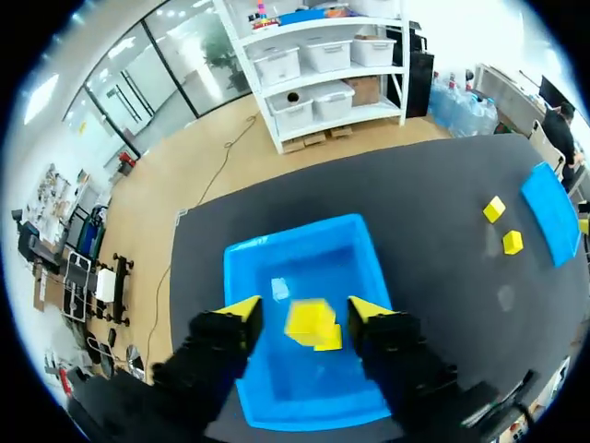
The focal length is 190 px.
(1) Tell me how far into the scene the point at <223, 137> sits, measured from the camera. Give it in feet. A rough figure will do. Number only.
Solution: 6
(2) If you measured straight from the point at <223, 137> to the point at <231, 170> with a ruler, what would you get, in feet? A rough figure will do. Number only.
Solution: 2
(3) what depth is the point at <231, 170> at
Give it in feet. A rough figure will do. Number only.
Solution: 5
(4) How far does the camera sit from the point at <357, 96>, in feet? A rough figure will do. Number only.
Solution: 4
